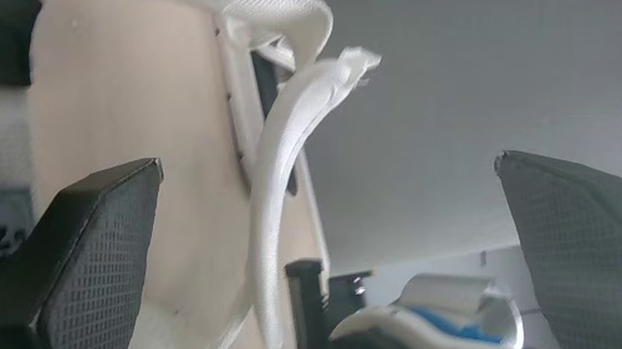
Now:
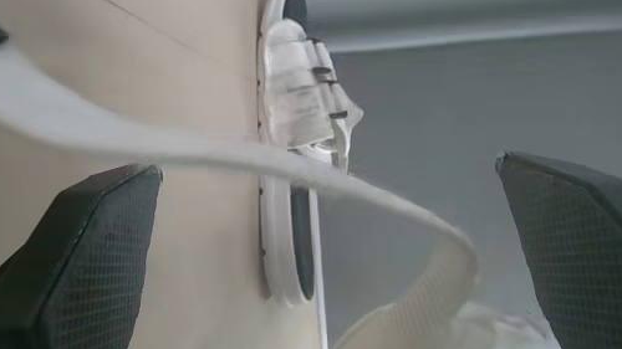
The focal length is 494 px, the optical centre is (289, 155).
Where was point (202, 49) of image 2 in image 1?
out of view
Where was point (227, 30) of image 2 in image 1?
out of view
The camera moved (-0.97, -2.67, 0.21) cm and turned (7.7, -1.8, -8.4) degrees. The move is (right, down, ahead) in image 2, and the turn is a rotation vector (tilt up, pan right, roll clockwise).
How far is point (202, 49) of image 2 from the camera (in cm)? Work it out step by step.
In image 1: out of view, so can't triangulate
Estimated depth ≈ 26.1 cm
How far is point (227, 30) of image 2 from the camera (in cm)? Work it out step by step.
In image 1: out of view, so can't triangulate
Estimated depth ≈ 31.8 cm
